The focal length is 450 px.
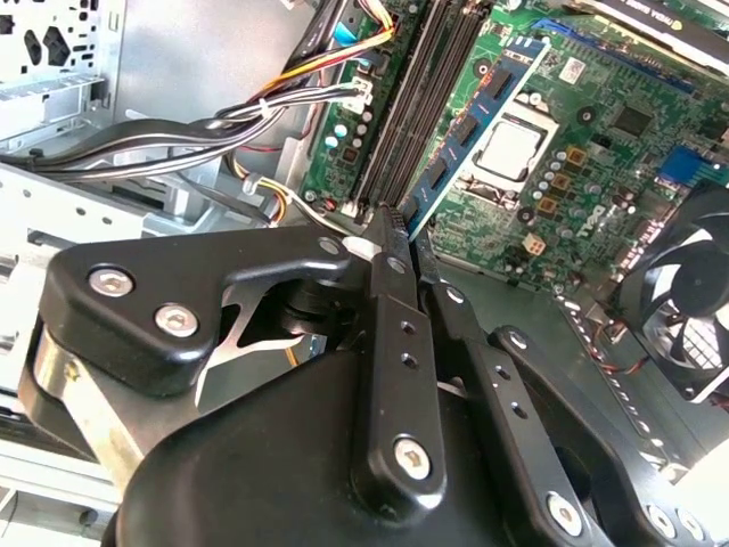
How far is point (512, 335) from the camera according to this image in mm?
121

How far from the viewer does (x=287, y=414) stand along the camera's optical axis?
2.83 inches

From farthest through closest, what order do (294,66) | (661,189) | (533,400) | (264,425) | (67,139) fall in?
(661,189), (67,139), (294,66), (533,400), (264,425)

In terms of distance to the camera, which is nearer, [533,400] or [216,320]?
[216,320]

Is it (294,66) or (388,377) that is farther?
(294,66)

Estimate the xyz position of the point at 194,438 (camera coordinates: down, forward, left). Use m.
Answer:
(0.023, 0.062, 0.023)

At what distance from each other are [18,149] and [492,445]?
0.929 ft

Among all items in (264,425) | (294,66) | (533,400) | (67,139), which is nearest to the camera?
(264,425)

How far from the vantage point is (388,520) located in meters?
0.063

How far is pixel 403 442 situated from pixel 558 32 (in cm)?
27.8

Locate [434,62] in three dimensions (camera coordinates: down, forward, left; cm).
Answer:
(-12.4, 26.9, -4.3)

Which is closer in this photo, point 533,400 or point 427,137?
point 533,400

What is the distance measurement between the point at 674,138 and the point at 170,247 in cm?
32.8

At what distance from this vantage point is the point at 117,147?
197 millimetres

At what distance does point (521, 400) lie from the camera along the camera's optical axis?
9.0 cm

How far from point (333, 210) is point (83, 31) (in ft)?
0.603

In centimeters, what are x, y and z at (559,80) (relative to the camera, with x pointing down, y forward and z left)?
(-11.8, 27.8, -12.2)

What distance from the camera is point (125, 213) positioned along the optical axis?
17.0cm

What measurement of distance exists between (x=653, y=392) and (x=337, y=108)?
0.849ft

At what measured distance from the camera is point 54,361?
2.98 inches

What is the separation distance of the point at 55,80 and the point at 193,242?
23.6 cm

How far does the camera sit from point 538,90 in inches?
11.06

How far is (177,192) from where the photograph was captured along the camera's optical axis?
322mm
